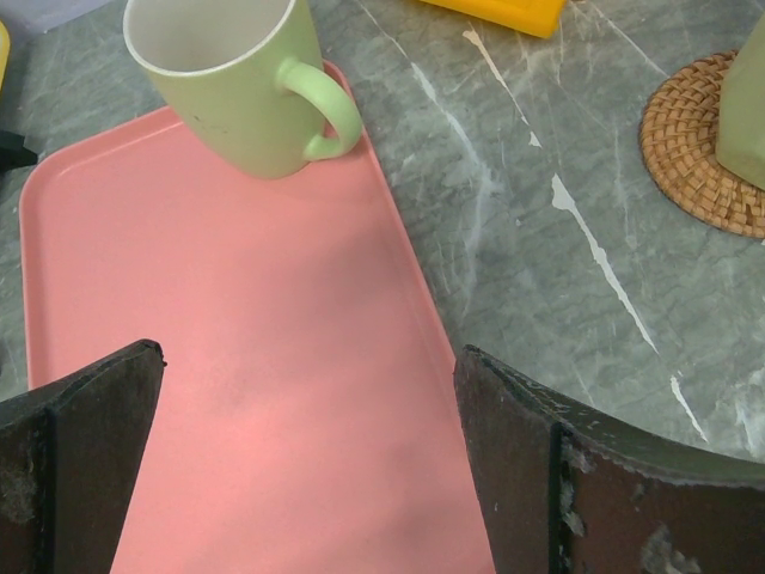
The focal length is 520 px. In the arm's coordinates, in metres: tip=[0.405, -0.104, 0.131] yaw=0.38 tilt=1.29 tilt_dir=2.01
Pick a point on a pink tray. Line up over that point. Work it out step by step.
Pink tray: at (304, 477)
Where the gripper would land: (361, 413)
Error right in the picture ≈ -0.028 m
Error up in the picture ≈ -0.030 m
Picture right, in the arm's axes = (cos(yaw), sin(yaw)) = (cos(0.38), sin(0.38)) = (0.929, 0.371)
Picture up, in the arm's axes = (-sin(yaw), cos(yaw)) = (-0.371, 0.929)
Move = error right × picture right + error up × picture up = -0.028 × (0.929, 0.371) + (-0.030) × (-0.371, 0.929) = (-0.015, -0.038) m
New position = tip + move = (0.405, -0.104) + (-0.015, -0.038) = (0.390, -0.142) m
Length of the move = √((-0.015)² + (-0.038)²) = 0.041 m
Lined up to begin with (within 0.02 m)? 0.041 ≥ 0.02, so no
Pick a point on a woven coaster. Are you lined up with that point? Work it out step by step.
Woven coaster: at (730, 203)
Where the gripper would land: (361, 413)
Error right in the picture ≈ 0.180 m
Error up in the picture ≈ 0.091 m
Picture right, in the arm's axes = (cos(yaw), sin(yaw)) = (cos(0.38), sin(0.38)) = (0.929, 0.371)
Picture up, in the arm's axes = (-sin(yaw), cos(yaw)) = (-0.371, 0.929)
Move = error right × picture right + error up × picture up = 0.180 × (0.929, 0.371) + 0.091 × (-0.371, 0.929) = (0.133, 0.151) m
New position = tip + move = (0.405, -0.104) + (0.133, 0.151) = (0.538, 0.047) m
Length of the move = √(0.133² + 0.151²) = 0.201 m
Lined up (within 0.02 m)? 0.201 ≥ 0.02, so no
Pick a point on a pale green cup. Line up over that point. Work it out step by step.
Pale green cup: at (265, 62)
Where the gripper would land: (361, 413)
Error right in the picture ≈ -0.023 m
Error up in the picture ≈ 0.126 m
Picture right, in the arm's axes = (cos(yaw), sin(yaw)) = (cos(0.38), sin(0.38)) = (0.929, 0.371)
Picture up, in the arm's axes = (-sin(yaw), cos(yaw)) = (-0.371, 0.929)
Move = error right × picture right + error up × picture up = -0.023 × (0.929, 0.371) + 0.126 × (-0.371, 0.929) = (-0.068, 0.109) m
New position = tip + move = (0.405, -0.104) + (-0.068, 0.109) = (0.337, 0.005) m
Length of the move = √((-0.068)² + 0.109²) = 0.128 m
Lined up to begin with (within 0.02 m)? 0.128 ≥ 0.02, so no
